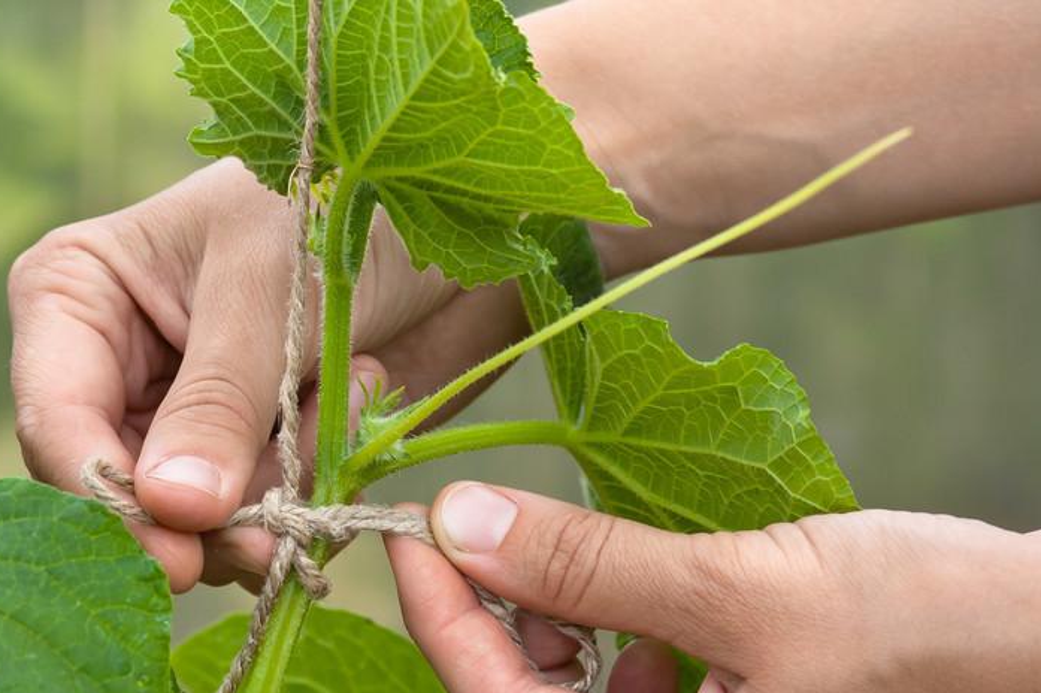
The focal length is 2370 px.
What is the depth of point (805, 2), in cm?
59.1
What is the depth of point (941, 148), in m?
0.600
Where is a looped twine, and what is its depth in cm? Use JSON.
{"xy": [333, 532], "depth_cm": 46.8}
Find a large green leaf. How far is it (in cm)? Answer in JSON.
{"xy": [674, 412], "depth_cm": 48.2}
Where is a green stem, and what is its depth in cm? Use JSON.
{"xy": [602, 302], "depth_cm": 44.3}
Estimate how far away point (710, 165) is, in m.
0.610
